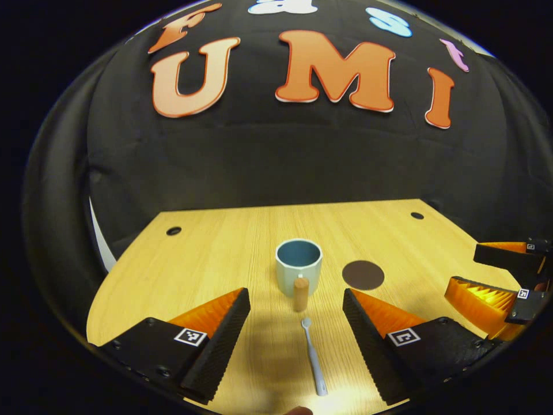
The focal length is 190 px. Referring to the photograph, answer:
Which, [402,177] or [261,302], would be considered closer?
[261,302]

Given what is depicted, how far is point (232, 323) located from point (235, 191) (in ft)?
1.862

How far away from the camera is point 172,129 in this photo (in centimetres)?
48.6

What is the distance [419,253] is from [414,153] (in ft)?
1.291

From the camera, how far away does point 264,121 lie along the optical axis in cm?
49.8

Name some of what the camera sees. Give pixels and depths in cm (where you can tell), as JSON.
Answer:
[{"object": "light grey toothbrush", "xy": [314, 357]}, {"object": "wooden desk", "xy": [216, 259], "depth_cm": 39.4}, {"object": "wooden handle", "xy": [302, 293]}, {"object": "dark round coaster", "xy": [363, 275]}, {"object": "pale blue cup", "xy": [298, 265]}]

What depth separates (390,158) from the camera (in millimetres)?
521

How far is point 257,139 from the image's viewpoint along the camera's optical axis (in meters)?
0.535

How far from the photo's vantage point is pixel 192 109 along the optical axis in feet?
1.483

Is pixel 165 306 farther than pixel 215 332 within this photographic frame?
Yes

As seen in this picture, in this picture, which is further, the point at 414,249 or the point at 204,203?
the point at 204,203

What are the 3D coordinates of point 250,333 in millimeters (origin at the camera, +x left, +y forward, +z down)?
(46, 221, 219)

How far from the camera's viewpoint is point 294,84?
0.420 metres

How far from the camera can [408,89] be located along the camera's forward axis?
1.186ft

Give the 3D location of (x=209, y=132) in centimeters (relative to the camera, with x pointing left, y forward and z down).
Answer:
(21.6, 50.9, -26.6)

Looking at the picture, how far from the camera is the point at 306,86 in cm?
42.5

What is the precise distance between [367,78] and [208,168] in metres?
0.613

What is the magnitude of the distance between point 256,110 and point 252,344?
24.40 inches
